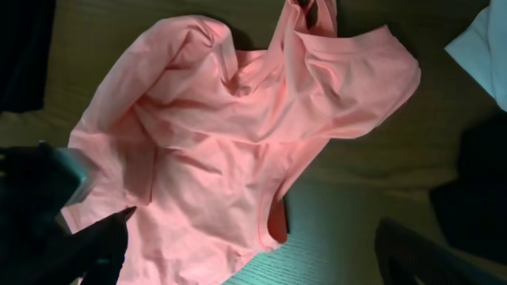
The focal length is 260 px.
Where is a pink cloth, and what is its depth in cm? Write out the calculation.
Position in the image: (211, 118)
Edge pixels: (129, 47), (289, 187)
Span in the image = √((289 - 129)² + (187 - 47)²) = 213 px
Real span ≈ 28.6 cm
Distance = focal length · real span / span in the image = 260 · 28.6 / 213 = 34.9 cm
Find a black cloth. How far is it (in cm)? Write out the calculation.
Position in the image: (469, 200)
Edge pixels: (468, 131), (468, 252)
Span in the image = 252 - 131 = 121 px
Real span ≈ 12.7 cm
Distance = focal length · real span / span in the image = 260 · 12.7 / 121 = 27.3 cm
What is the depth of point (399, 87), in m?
0.261
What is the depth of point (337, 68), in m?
0.268
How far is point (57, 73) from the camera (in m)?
0.431
